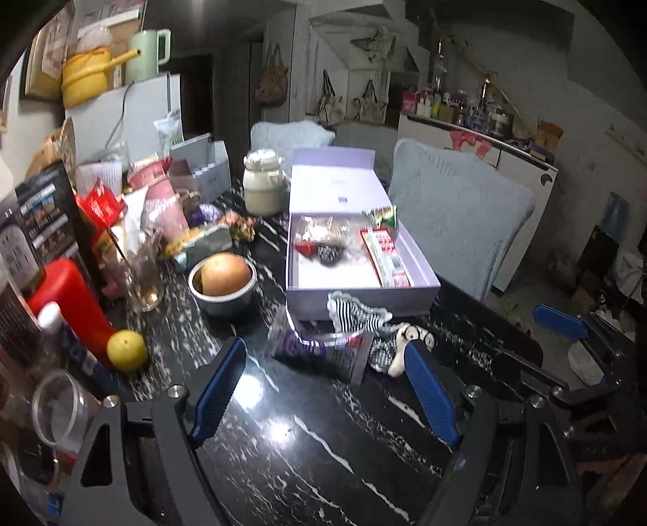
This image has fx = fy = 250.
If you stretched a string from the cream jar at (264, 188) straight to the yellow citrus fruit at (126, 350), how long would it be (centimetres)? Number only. 42.5
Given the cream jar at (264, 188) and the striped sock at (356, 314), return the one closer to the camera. striped sock
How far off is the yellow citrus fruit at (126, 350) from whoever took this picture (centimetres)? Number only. 22.2
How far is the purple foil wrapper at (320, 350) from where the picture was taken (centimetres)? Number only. 25.9
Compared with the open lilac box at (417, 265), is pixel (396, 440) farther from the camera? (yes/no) no
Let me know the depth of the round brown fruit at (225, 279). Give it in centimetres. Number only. 30.1
